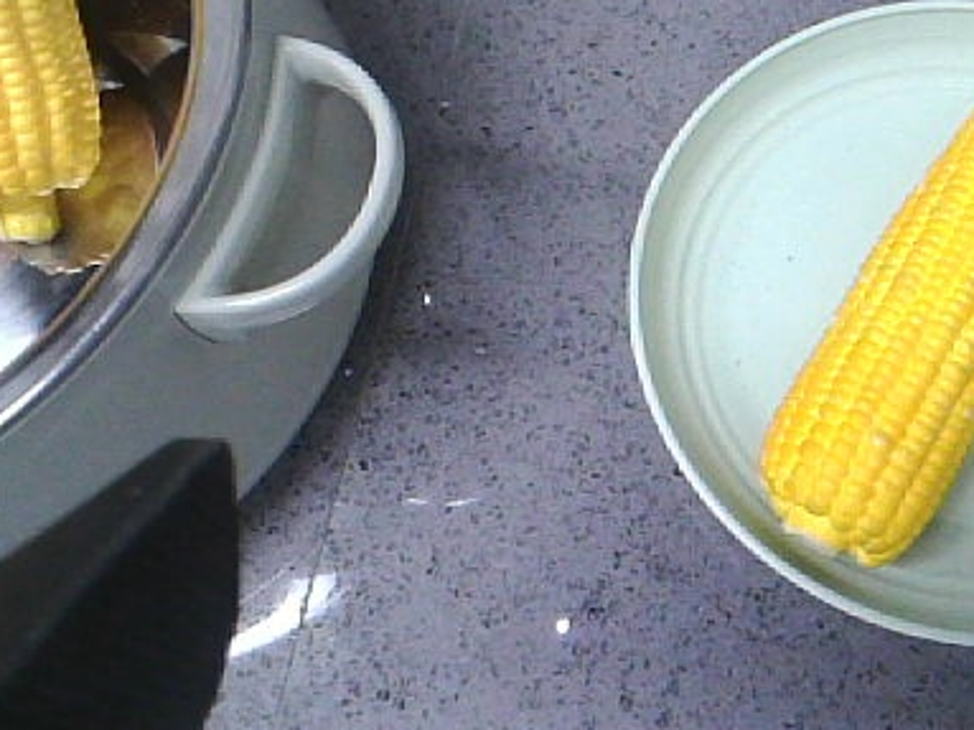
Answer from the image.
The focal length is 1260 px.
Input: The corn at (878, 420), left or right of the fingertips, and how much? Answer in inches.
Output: right by 2.6
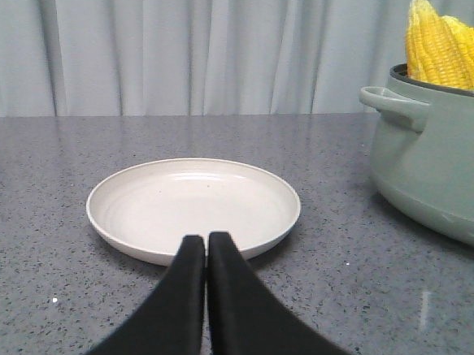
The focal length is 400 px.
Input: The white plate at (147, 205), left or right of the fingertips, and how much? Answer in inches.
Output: left by 2.1
